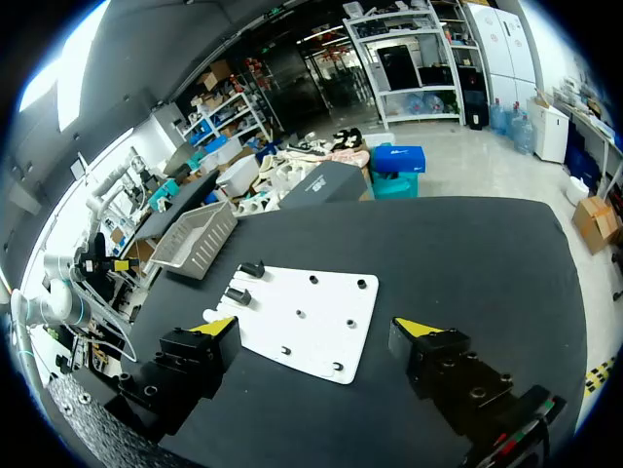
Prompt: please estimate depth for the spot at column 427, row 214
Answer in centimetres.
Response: 33.2 centimetres

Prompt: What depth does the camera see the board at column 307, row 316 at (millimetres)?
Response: 291 millimetres

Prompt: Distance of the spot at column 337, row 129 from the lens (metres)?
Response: 3.194 metres

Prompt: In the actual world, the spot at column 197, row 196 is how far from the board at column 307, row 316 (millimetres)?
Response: 1396 millimetres

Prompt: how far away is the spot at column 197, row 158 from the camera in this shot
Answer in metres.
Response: 2.996 metres

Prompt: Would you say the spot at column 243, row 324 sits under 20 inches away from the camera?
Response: yes

